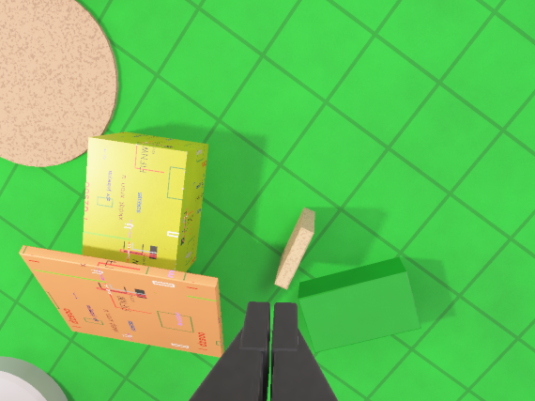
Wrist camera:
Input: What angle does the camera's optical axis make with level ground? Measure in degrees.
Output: 78 deg
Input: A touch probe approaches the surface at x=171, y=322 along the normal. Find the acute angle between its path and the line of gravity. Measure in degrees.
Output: 42 deg
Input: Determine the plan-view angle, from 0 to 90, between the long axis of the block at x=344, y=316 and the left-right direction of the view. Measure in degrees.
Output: 17 deg
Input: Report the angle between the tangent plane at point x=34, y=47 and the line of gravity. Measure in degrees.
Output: 90 deg
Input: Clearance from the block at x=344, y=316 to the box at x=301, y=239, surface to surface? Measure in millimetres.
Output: 15 millimeters
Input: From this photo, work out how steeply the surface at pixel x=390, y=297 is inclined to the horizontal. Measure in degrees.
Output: 0 deg
